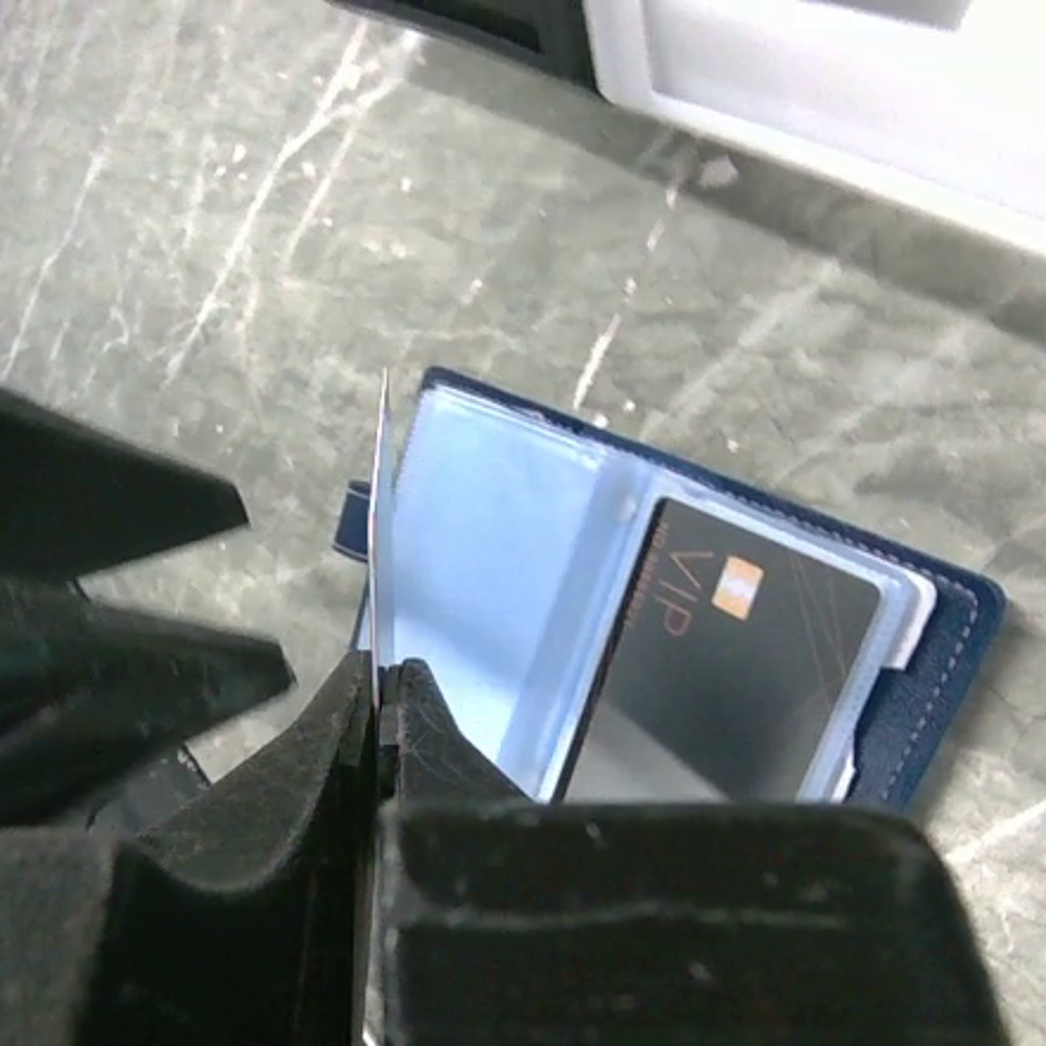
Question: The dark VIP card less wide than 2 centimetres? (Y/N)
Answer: N

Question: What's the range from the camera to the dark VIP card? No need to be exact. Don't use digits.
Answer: nineteen centimetres

